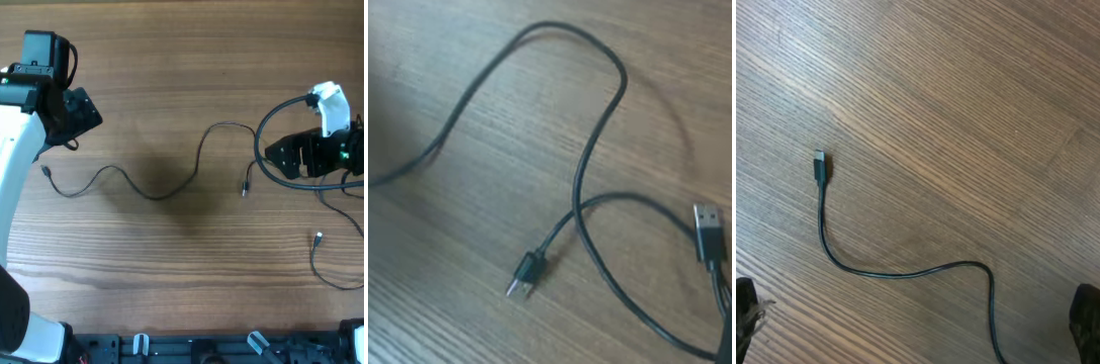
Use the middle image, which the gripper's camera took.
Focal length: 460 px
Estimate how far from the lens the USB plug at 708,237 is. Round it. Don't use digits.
Twenty-five centimetres
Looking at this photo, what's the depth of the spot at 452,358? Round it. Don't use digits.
Twenty-eight centimetres
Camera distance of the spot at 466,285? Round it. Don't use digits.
Twenty-nine centimetres
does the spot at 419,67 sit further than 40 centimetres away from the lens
No
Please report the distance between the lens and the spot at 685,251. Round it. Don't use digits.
Twenty-five centimetres
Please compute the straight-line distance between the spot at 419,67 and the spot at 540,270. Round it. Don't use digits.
Seventeen centimetres
